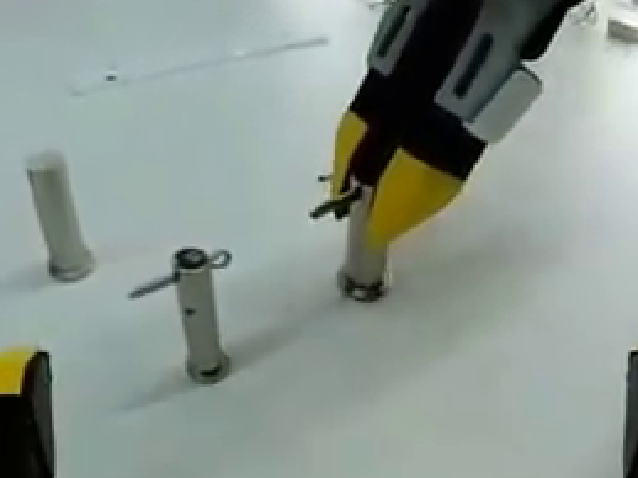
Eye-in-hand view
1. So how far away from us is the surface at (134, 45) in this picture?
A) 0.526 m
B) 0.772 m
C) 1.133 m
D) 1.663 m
A)
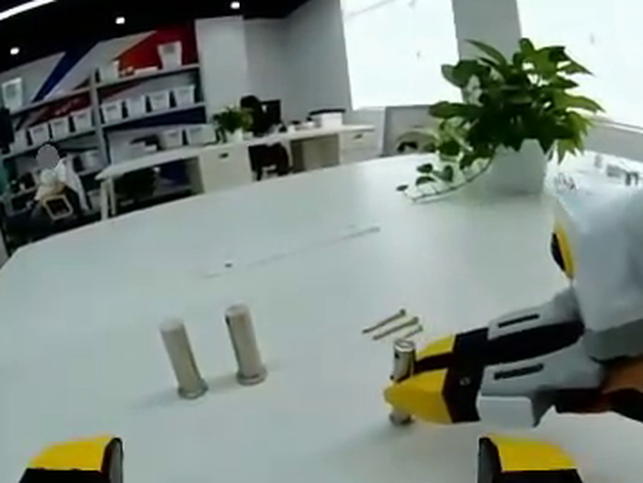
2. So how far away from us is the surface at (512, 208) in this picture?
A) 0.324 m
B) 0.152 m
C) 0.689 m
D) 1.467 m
C)
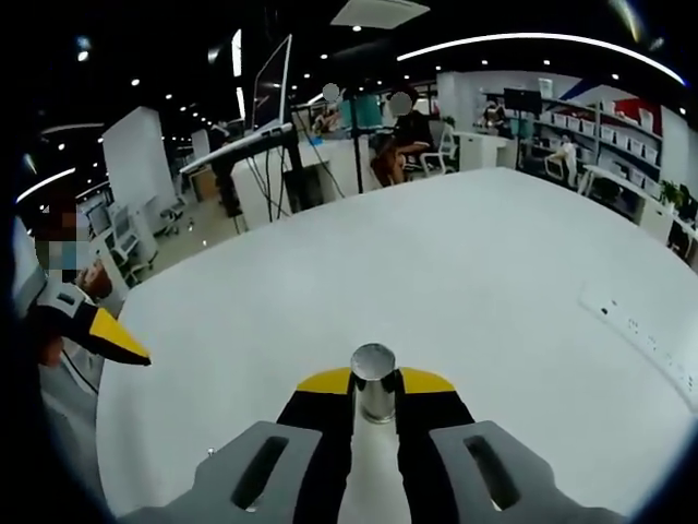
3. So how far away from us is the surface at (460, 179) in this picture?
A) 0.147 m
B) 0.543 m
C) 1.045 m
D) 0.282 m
B)
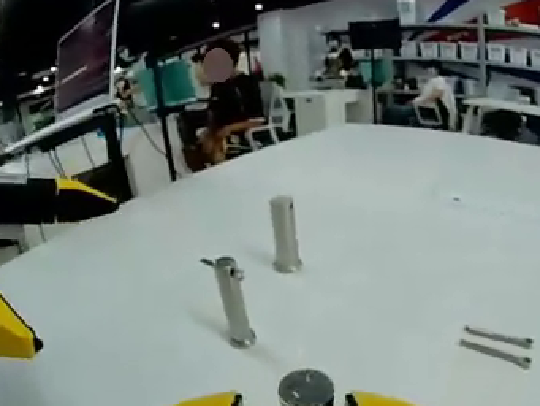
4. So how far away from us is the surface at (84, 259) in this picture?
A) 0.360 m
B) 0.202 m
A)
